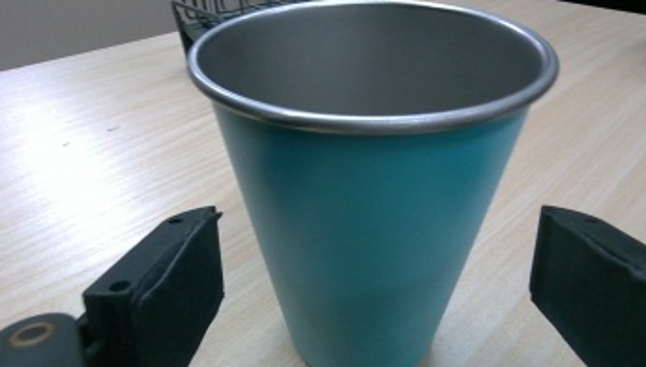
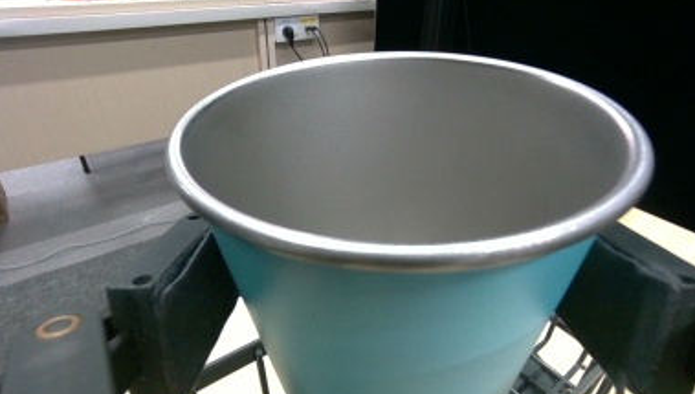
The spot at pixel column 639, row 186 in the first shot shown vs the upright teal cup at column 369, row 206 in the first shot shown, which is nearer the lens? upright teal cup at column 369, row 206 in the first shot shown
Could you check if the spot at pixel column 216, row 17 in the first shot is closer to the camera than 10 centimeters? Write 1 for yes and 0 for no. 0
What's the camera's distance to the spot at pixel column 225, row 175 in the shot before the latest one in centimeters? 26.1
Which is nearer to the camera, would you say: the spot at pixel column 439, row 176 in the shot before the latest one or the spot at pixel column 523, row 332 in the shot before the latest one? spot at pixel column 439, row 176 in the shot before the latest one
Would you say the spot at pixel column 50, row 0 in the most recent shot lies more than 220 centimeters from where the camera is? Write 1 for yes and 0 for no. 0
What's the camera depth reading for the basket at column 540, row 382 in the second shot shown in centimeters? 22.7
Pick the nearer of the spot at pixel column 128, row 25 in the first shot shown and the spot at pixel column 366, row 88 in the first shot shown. spot at pixel column 366, row 88 in the first shot shown
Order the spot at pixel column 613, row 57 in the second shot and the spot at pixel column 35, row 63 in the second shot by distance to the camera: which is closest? spot at pixel column 613, row 57 in the second shot
